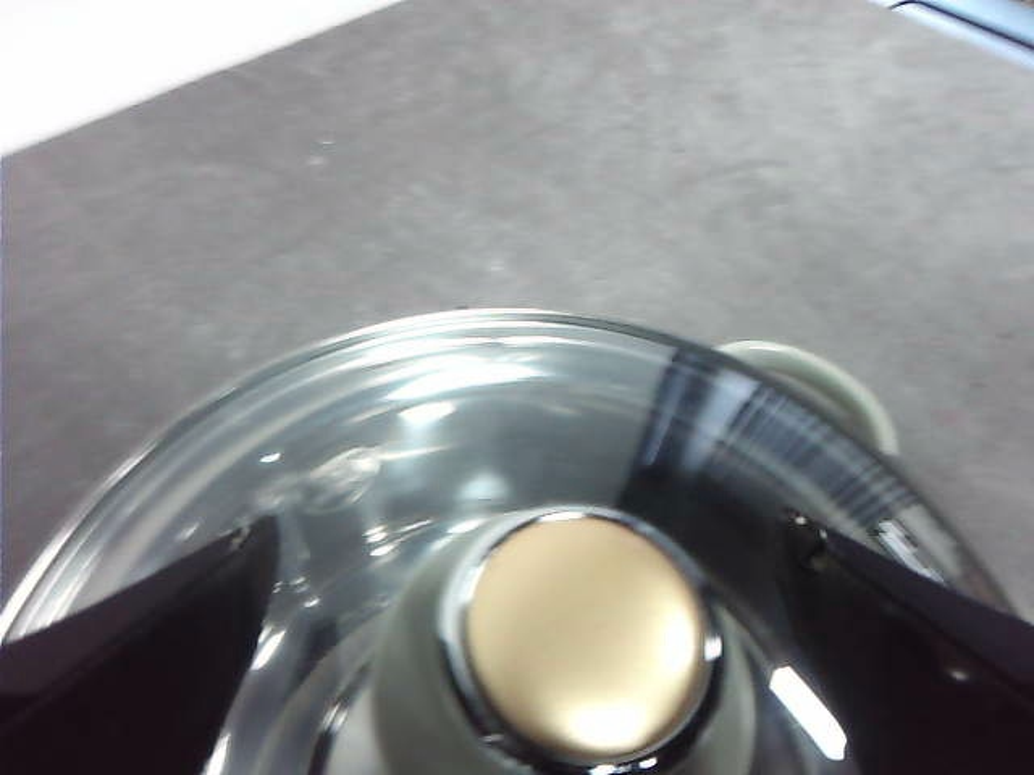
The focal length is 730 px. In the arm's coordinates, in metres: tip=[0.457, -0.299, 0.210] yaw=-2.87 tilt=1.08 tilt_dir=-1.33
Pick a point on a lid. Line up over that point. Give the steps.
Lid: pixel (404, 435)
Going straight down, the gripper lands at: (528, 536)
Gap right in the picture ≈ -0.033 m
Gap up in the picture ≈ 0.066 m
Picture right, in the arm's axes = (cos(yaw), sin(yaw)) = (cos(-2.87), sin(-2.87)) = (-0.963, -0.268)
Picture up, in the arm's axes = (-sin(yaw), cos(yaw)) = (0.268, -0.963)
Move = gap right × picture right + gap up × picture up = -0.033 × (-0.963, -0.268) + 0.066 × (0.268, -0.963) = (0.049, -0.055) m
Target = tip + move = (0.457, -0.299) + (0.049, -0.055) = (0.506, -0.354) m
Length of the move = √(0.049² + (-0.055)²) = 0.074 m
Lined up before moving (within 0.02 m)? 0.074 ≥ 0.02, so no
